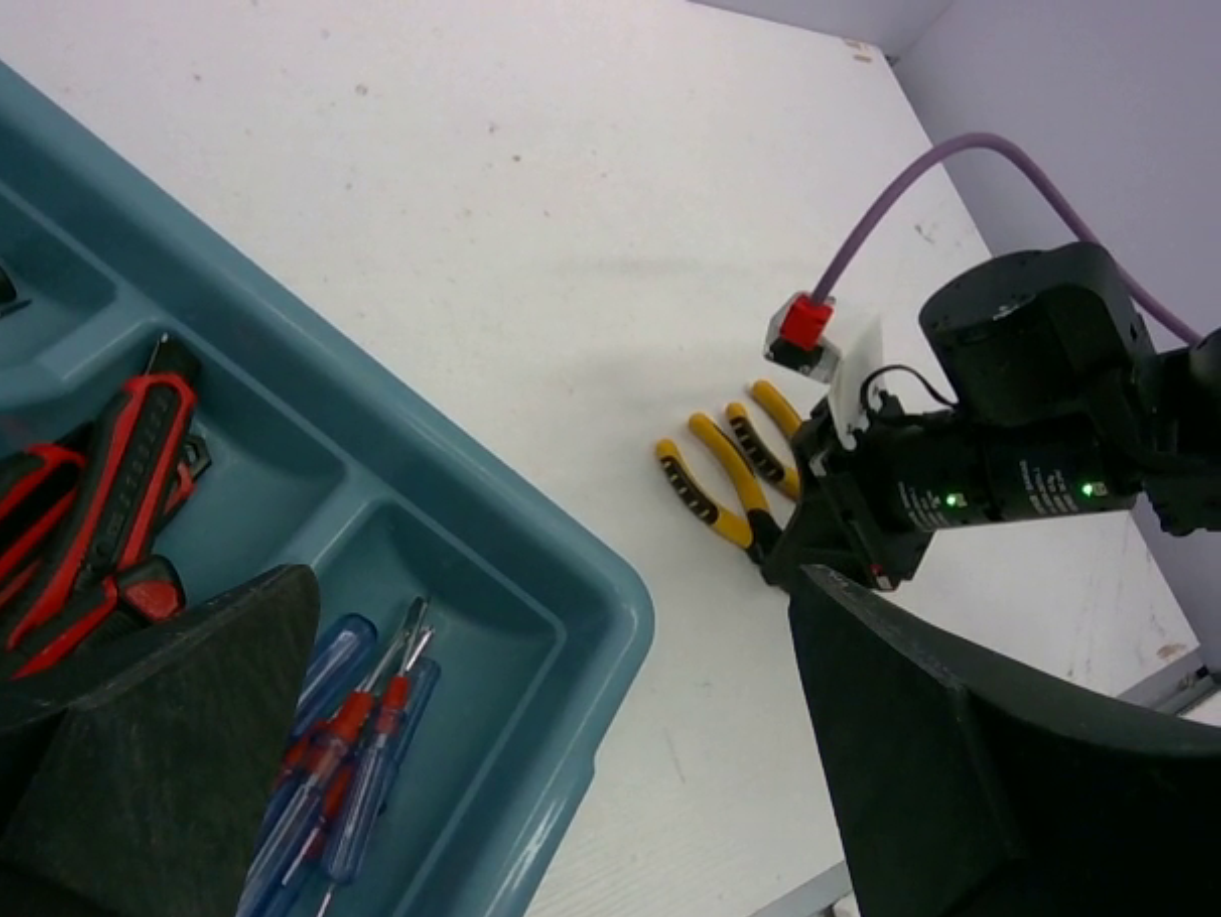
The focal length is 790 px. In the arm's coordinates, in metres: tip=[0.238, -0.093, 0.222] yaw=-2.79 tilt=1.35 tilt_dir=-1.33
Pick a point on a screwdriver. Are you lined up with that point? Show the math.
Screwdriver: pixel (377, 760)
Going straight down, the gripper lands at: (334, 729)
Gap right in the picture: about 0.018 m
Gap up in the picture: about -0.011 m
Picture right, in the arm's axes = (cos(yaw), sin(yaw)) = (cos(-2.79), sin(-2.79)) = (-0.939, -0.344)
Picture up, in the arm's axes = (-sin(yaw), cos(yaw)) = (0.344, -0.939)
Move = gap right * picture right + gap up * picture up = 0.018 * (-0.939, -0.344) + (-0.011) * (0.344, -0.939) = (-0.021, 0.004) m
Target = tip + move = (0.238, -0.093) + (-0.021, 0.004) = (0.217, -0.089) m
Distance to move = sqrt((-0.021)^2 + 0.004^2) = 0.021 m
Lined up (within 0.02 m)? 0.021 >= 0.02, so no
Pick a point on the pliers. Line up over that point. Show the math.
Pliers: pixel (752, 529)
Going straight down, the gripper lands at: (334, 729)
Gap right in the picture: about 0.243 m
Gap up in the picture: about 0.142 m
Picture right, in the arm's axes = (cos(yaw), sin(yaw)) = (cos(-2.79), sin(-2.79)) = (-0.939, -0.344)
Picture up, in the arm's axes = (-sin(yaw), cos(yaw)) = (0.344, -0.939)
Move = gap right * picture right + gap up * picture up = 0.243 * (-0.939, -0.344) + 0.142 * (0.344, -0.939) = (-0.179, -0.217) m
Target = tip + move = (0.238, -0.093) + (-0.179, -0.217) = (0.059, -0.310) m
Distance to move = sqrt((-0.179)^2 + (-0.217)^2) = 0.281 m
Lined up before moving (within 0.02 m)? 0.281 >= 0.02, so no
